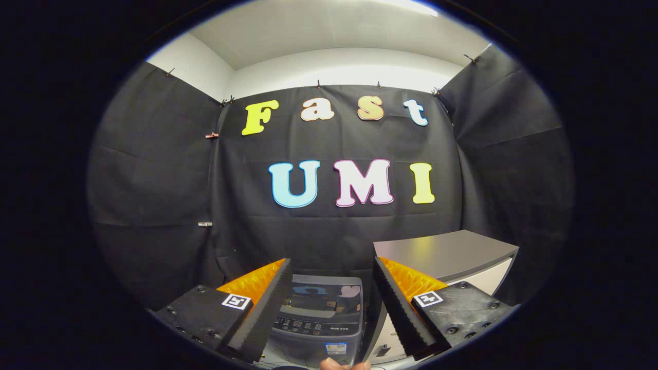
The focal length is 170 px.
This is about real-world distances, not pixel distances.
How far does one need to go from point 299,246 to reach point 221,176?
320mm

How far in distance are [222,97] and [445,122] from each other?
2.742 feet

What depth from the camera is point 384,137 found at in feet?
1.40

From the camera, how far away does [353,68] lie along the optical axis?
18.39 inches

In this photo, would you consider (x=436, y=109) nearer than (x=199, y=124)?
No

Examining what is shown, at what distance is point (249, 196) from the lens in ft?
1.36

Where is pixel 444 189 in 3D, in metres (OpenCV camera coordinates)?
(0.317, -0.008, 0.408)

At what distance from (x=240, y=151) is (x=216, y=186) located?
0.455 ft

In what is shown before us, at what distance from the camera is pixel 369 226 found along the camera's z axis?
1.323 feet

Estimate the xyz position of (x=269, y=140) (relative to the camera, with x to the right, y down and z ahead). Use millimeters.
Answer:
(-180, -166, 431)

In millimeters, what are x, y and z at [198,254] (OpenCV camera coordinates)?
(-387, 206, 330)

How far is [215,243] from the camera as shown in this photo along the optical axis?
392mm

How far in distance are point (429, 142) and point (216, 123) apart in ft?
2.28

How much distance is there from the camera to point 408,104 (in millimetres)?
438

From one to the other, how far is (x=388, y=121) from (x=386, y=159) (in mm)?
140

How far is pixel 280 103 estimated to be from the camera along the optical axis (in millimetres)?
448

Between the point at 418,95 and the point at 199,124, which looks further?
the point at 418,95

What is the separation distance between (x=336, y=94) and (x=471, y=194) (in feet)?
1.79

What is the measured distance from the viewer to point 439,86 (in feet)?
1.45

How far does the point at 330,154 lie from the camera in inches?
16.63
